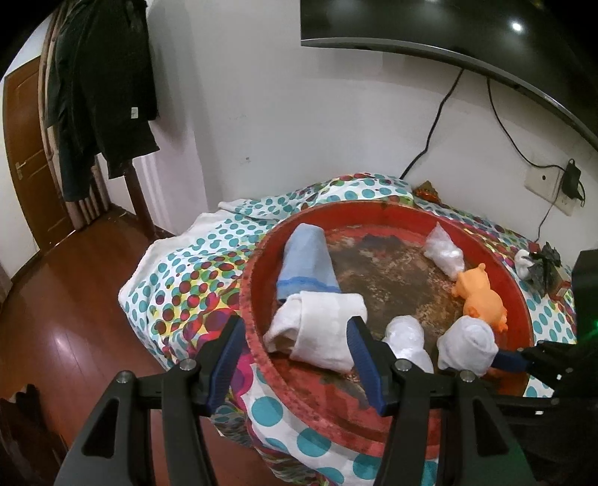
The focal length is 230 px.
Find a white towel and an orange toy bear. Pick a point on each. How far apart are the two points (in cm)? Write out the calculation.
White towel: at (308, 328), depth ≈ 15.0 cm
Orange toy bear: at (482, 303), depth ≈ 16.8 cm
Difference in the image plane ≈ 17.6 cm
Depth difference = 16.8 - 15.0 = 1.8 cm
Total distance = √(difference in the image plane² + depth difference²) = √(17.6² + 1.8²) = 17.7 cm
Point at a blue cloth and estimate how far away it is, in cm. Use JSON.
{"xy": [306, 260], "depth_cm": 21.4}
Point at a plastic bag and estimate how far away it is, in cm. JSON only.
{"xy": [441, 250], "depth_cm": 24.5}
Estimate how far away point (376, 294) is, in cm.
23.2
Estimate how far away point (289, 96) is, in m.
0.461
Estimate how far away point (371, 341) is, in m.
0.090
